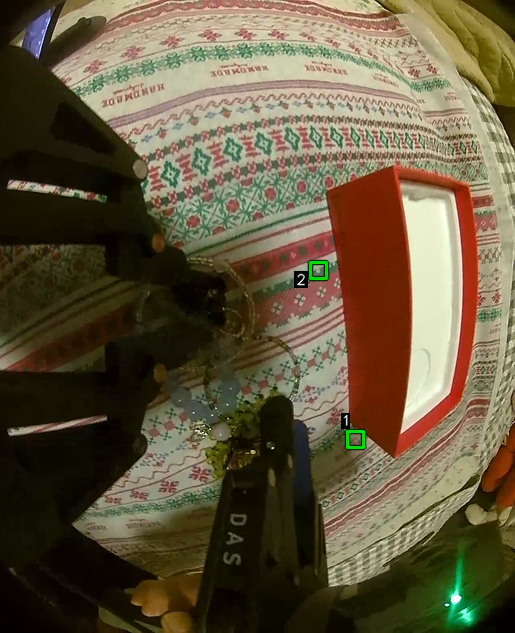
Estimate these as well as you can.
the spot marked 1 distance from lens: 18.4 centimeters
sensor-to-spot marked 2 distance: 14.3 centimeters
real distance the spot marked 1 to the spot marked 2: 15.5 centimeters
